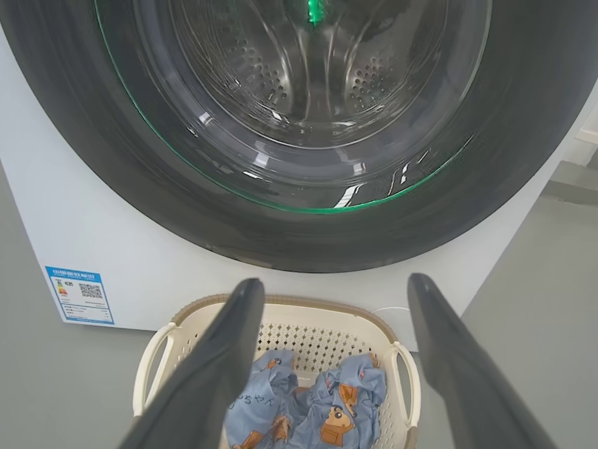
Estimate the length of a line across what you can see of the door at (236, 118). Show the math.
True span ~ 46.1 cm
Endpoints: (49, 118), (576, 118)
Apparent span = 576 - 49 = 527 px
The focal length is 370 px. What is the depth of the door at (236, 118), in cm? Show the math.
Distance = focal length * true span / apparent span = 370 * 46.1 / 527 = 32.4 cm
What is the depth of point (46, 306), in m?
0.542
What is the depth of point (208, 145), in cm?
36.6
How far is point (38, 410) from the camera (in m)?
0.435
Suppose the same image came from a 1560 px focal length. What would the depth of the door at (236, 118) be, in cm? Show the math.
Distance = focal length * true span / apparent span = 1560 * 46.1 / 527 = 136.5 cm
